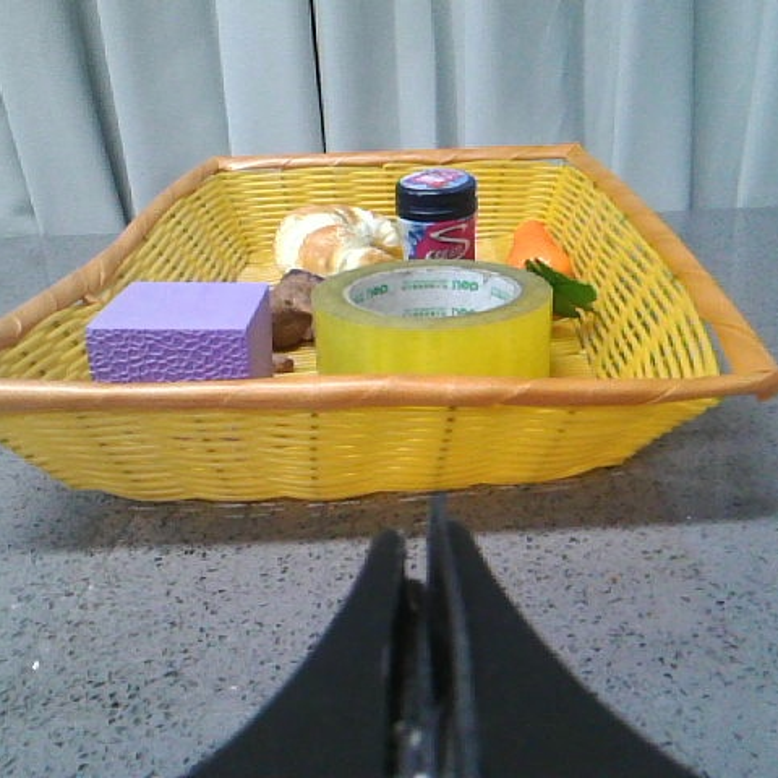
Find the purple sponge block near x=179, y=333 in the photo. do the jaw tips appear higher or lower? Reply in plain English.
The jaw tips are lower in the photo.

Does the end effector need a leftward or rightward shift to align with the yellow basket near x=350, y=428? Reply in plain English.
With respect to the fingers, the yellow basket near x=350, y=428 is located on the left.

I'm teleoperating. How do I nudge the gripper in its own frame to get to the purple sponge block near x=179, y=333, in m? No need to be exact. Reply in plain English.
Measured from the fingertips in the gripper's frame, the purple sponge block near x=179, y=333 lies 0.09 meters to the left, 0.02 meters down and 0.19 meters forward.

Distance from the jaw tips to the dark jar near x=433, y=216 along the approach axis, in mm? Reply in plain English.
The axial distance from the jaws to the dark jar near x=433, y=216 is 354 millimeters.

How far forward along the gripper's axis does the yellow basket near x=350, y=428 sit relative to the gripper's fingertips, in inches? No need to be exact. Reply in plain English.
The forward offset of the yellow basket near x=350, y=428 from the gripper's fingertips along the approach axis is 6 inches.

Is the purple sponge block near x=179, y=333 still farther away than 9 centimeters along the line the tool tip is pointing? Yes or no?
yes

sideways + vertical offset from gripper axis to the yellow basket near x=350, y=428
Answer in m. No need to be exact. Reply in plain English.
In the gripper's own frame, pointing the fingers straight at the yellow basket near x=350, y=428 calls for a shift of 0.02 meters to the left and 0.04 meters down.

